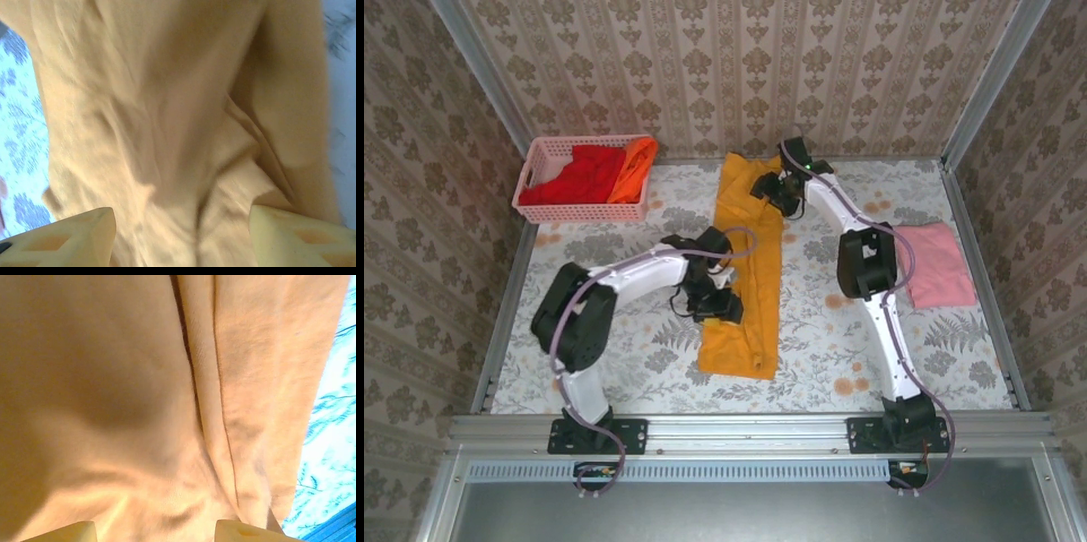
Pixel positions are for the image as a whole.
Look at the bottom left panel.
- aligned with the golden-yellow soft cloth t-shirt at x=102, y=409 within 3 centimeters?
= Nope
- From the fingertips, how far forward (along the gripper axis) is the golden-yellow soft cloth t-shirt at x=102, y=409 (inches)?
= 0.9
